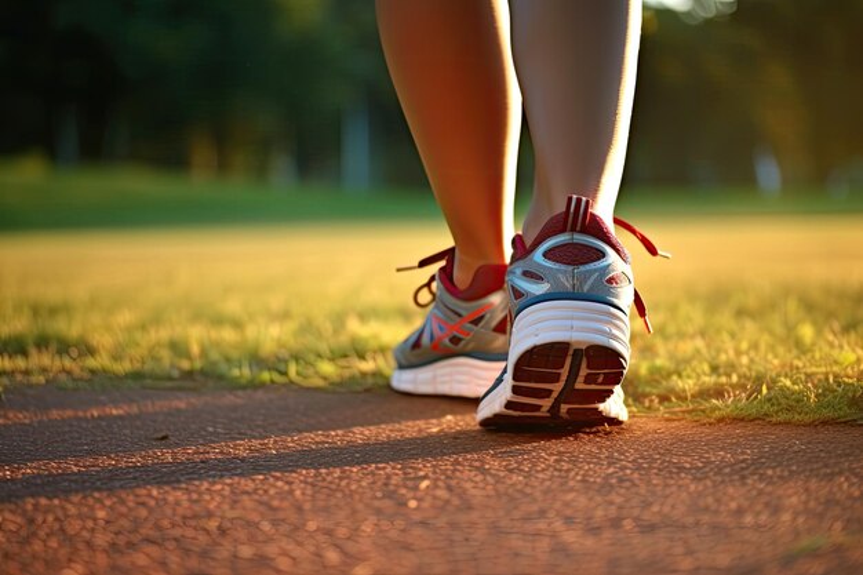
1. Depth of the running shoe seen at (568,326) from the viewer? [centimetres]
Roughly 97.8 centimetres from the viewpoint.
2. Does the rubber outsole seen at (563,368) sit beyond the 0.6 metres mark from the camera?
Yes
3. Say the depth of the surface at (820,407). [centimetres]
Maybe 108.1 centimetres.
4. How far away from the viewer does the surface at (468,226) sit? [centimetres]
Its depth is about 121.9 centimetres.
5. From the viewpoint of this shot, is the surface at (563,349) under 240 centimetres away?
Yes
